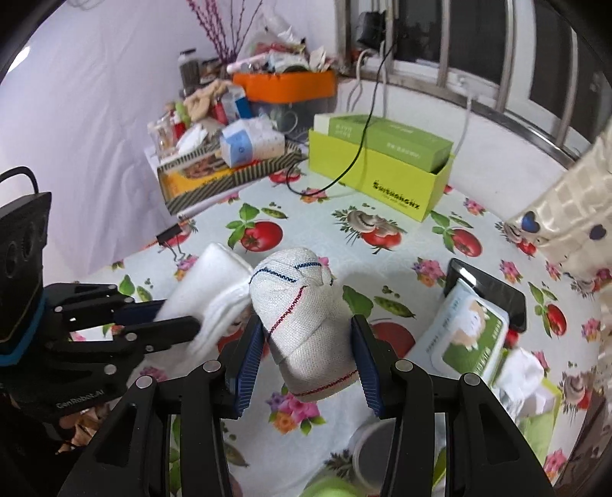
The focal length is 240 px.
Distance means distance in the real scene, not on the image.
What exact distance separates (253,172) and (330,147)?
0.555ft

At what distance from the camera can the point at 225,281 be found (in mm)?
195

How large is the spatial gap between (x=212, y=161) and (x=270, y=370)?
532 millimetres

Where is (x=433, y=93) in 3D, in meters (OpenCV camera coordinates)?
(0.274, -0.356, 0.357)

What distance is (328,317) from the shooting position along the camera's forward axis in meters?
0.111

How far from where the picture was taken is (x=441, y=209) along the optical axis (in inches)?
15.78

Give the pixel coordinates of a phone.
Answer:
(490, 290)

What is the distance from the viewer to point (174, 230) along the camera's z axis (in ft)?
1.246

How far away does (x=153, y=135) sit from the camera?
571 millimetres

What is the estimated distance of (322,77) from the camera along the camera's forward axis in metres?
0.457

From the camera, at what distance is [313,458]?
162 millimetres

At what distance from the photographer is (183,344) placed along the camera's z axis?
0.543 feet

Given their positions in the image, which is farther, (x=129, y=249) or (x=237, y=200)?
(x=129, y=249)

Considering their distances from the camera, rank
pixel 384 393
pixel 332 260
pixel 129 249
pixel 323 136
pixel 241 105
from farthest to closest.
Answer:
pixel 129 249 → pixel 241 105 → pixel 323 136 → pixel 332 260 → pixel 384 393

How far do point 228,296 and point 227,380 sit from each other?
0.418 ft

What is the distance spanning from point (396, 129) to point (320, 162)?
0.556ft

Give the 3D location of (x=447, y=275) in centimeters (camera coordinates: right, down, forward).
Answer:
(20.4, 2.3, 29.4)

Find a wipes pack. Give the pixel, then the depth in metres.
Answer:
(467,333), 0.174 metres

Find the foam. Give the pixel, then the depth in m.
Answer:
(214, 282), 0.192 m

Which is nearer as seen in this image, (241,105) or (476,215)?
(476,215)
